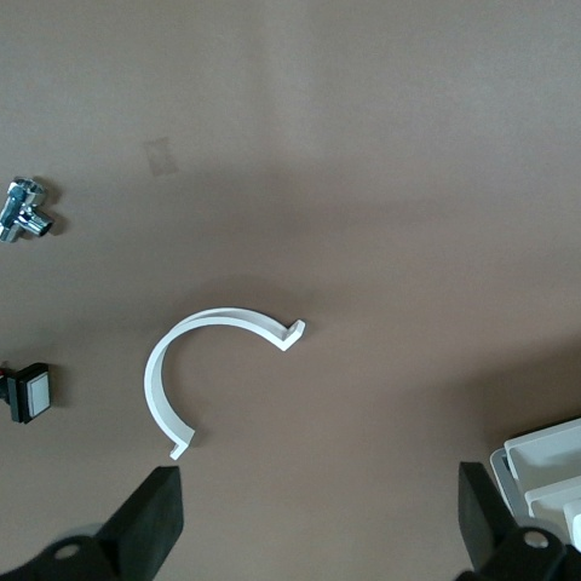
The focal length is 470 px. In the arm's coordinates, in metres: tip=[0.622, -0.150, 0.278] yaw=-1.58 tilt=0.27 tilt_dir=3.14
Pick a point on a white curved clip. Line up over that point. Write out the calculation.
White curved clip: pixel (156, 377)
Spot straight below the gripper: (339, 255)
Error right in the picture: about -0.184 m
Error up in the picture: about -0.118 m
Picture right, in the arm's axes = (cos(yaw), sin(yaw)) = (cos(-1.58), sin(-1.58)) = (-0.009, -1.000)
Picture up, in the arm's axes = (-sin(yaw), cos(yaw)) = (1.000, -0.009)
Move = error right * picture right + error up * picture up = -0.184 * (-0.009, -1.000) + (-0.118) * (1.000, -0.009) = (-0.116, 0.185) m
New position = tip + move = (0.622, -0.150) + (-0.116, 0.185) = (0.506, 0.035) m
Distance to move = sqrt((-0.116)^2 + 0.185^2) = 0.218 m
Already lined up (within 0.02 m)? 0.218 >= 0.02, so no
